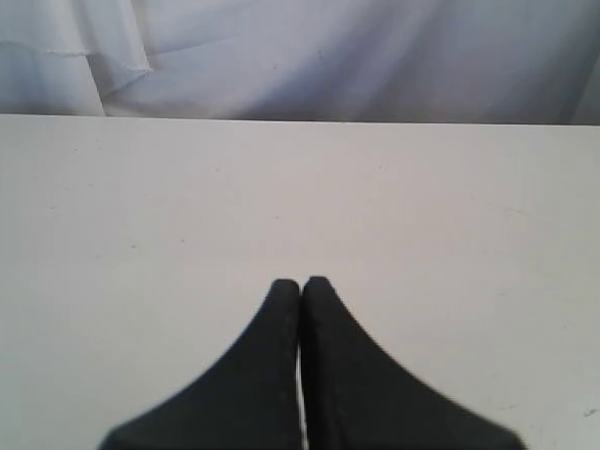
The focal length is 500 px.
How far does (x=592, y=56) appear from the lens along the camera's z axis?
2.686 feet

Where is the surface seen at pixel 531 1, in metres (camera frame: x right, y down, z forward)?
(0.359, -0.347, 0.773)

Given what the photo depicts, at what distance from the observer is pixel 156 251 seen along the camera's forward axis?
1.455ft

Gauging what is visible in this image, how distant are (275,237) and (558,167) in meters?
0.348

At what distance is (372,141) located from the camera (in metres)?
0.635

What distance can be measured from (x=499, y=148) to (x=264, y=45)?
394mm

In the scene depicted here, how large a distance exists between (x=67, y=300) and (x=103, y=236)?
84 mm

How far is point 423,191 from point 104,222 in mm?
324

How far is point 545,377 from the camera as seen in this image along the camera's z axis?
339 mm

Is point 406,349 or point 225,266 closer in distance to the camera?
point 406,349

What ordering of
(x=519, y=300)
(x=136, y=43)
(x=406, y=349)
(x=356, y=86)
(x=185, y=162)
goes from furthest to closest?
(x=356, y=86)
(x=136, y=43)
(x=185, y=162)
(x=519, y=300)
(x=406, y=349)

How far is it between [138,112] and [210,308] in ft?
1.893

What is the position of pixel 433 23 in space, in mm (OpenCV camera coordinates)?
(213, -321, 793)

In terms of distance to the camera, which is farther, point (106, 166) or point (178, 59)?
point (178, 59)

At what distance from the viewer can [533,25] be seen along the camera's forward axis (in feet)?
2.603

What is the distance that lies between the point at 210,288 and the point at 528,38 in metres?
0.690

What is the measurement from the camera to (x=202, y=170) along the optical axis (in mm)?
565

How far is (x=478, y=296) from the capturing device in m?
0.401

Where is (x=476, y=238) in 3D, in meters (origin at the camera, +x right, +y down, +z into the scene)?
(0.161, 0.012, 0.464)

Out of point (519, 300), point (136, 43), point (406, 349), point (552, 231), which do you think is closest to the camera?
point (406, 349)

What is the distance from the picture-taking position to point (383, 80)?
0.840 metres

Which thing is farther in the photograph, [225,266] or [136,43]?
[136,43]

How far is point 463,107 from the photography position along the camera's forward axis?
2.860ft
